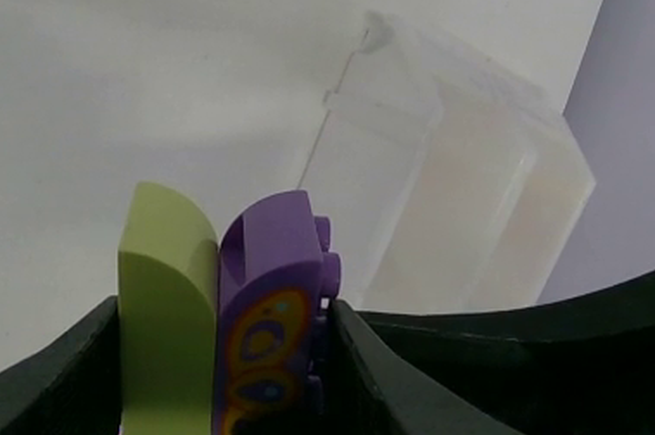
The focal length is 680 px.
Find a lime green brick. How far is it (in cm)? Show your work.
Location: (168, 316)
Edge pixels: (120, 312), (215, 314)
Apparent span = sqrt((215 - 120)^2 + (314 - 312)^2) = 95 px
Actual span ≈ 1.9 cm
Distance from the camera = focal length * actual span / apparent span = 680 * 1.9 / 95 = 13.6 cm
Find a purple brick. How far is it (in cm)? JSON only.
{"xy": [270, 308], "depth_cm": 13.2}
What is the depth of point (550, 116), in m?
0.511
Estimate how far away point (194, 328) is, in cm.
13.4
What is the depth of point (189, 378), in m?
0.139
